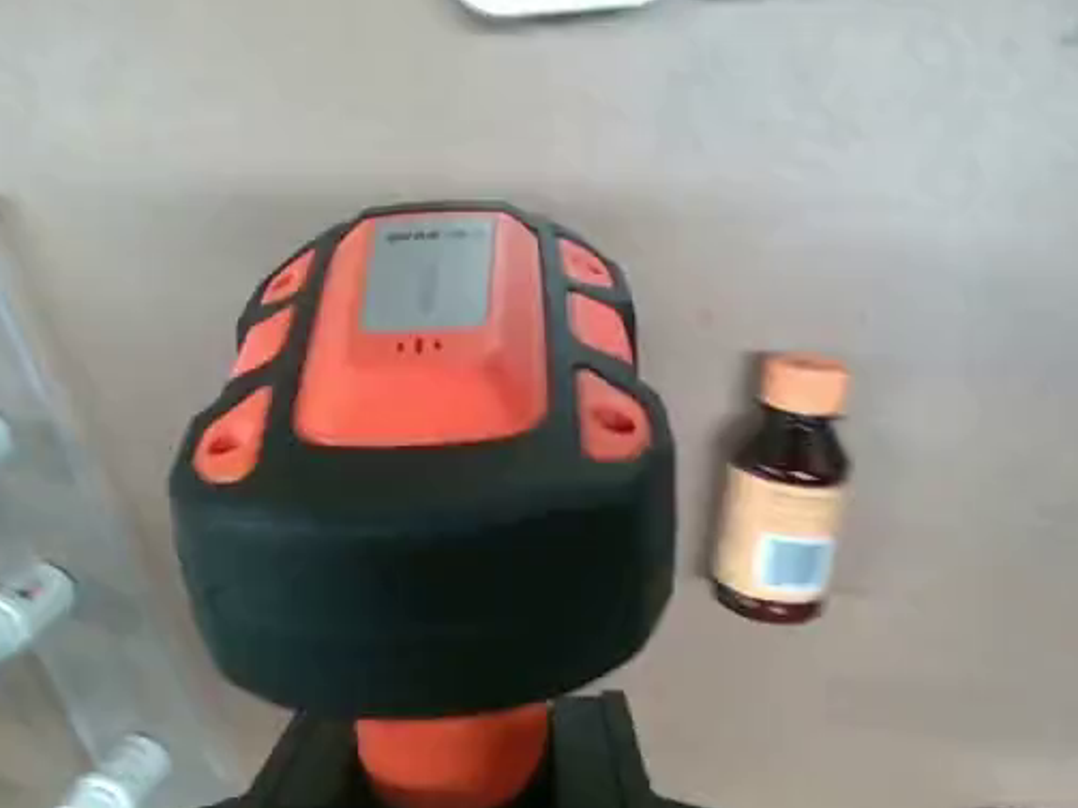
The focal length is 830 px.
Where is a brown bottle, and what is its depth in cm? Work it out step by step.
Pixel: (781, 500)
Edge pixels: (762, 620), (806, 355)
Apparent size = √((806 - 762)² + (620 - 355)²) = 269 px
Actual size ≈ 10.0 cm
Distance from the camera = focal length × actual size / apparent size = 830 × 10.0 / 269 = 30.9 cm
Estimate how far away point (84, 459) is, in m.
0.392
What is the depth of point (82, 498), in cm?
39.9
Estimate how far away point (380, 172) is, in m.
0.322
